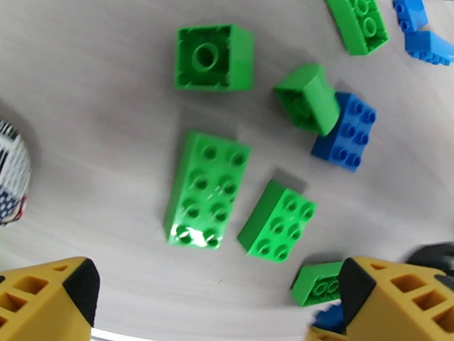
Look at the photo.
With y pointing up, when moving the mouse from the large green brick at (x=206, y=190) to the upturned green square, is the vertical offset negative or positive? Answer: positive
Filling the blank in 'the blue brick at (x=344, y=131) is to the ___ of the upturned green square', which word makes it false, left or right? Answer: left
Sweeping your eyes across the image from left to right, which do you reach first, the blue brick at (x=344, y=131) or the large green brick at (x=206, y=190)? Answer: the large green brick
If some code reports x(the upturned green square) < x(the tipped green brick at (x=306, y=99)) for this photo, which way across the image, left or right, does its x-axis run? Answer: right
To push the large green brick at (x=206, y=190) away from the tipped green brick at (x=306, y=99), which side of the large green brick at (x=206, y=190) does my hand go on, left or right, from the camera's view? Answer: right
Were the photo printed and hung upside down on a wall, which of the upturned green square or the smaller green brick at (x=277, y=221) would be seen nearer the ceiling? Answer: the smaller green brick
